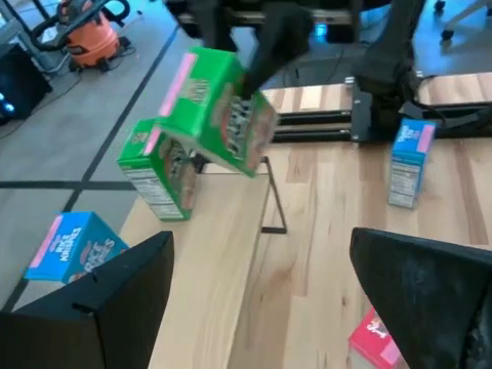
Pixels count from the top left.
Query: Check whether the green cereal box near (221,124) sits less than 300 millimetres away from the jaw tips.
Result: Yes
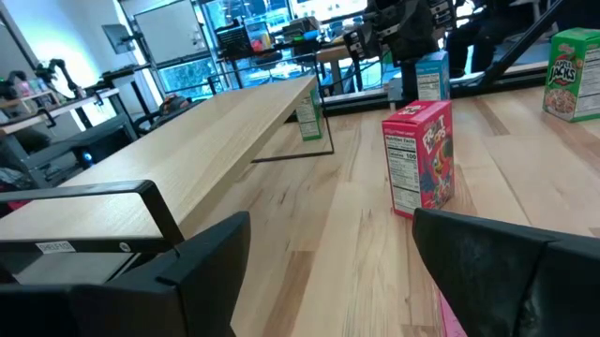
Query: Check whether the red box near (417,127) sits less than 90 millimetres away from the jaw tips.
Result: No
